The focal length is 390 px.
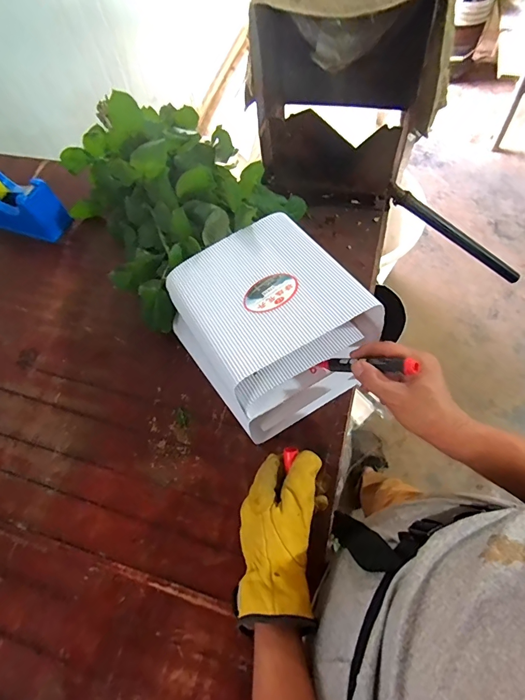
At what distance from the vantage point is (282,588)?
14.35 inches

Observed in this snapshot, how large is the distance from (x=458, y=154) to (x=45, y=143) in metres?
1.785

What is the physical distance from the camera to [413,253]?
162.8cm

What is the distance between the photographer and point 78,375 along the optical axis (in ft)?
1.960

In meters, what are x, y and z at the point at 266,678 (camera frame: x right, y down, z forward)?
(0.003, 0.278, 0.327)

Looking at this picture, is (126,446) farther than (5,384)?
No

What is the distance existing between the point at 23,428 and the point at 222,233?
1.321ft

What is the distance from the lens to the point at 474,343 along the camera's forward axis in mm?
1361

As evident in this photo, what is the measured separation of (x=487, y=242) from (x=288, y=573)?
167.6 cm

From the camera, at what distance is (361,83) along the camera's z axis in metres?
0.821

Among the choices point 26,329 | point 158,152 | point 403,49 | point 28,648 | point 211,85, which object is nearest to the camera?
point 28,648

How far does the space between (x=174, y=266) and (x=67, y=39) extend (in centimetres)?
117.5

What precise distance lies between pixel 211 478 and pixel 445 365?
108.3 cm

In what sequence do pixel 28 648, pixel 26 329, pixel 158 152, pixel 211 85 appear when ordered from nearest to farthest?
pixel 28 648, pixel 158 152, pixel 26 329, pixel 211 85

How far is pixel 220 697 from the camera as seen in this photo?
1.332ft

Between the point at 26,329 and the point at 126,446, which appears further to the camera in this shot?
the point at 26,329

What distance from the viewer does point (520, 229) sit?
1.605m

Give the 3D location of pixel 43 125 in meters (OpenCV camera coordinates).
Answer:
(-0.658, -0.677, 1.165)

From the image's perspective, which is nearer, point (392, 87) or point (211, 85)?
point (392, 87)

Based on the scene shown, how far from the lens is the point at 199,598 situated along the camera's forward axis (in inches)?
17.78

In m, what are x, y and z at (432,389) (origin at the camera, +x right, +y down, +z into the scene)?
(0.168, 0.039, 0.383)

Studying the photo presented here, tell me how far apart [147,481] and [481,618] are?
1.329 feet

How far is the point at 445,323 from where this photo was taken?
1.393 m
